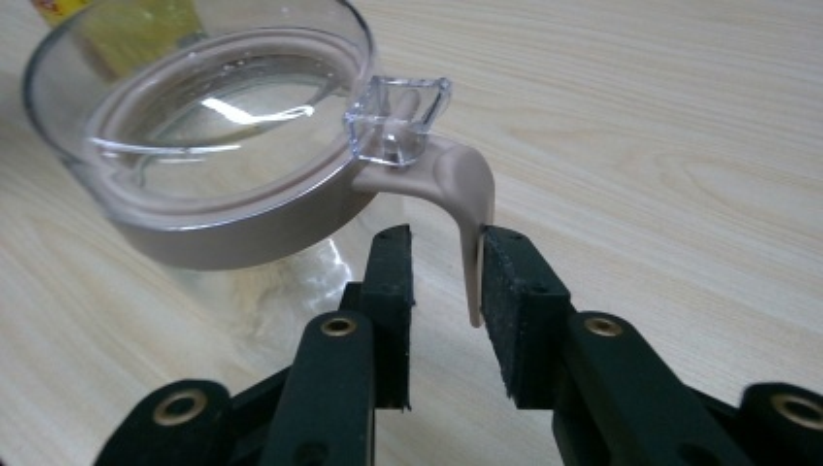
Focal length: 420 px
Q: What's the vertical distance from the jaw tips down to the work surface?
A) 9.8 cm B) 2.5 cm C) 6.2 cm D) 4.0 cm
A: C)
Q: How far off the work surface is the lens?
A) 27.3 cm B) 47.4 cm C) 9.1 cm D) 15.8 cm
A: D)
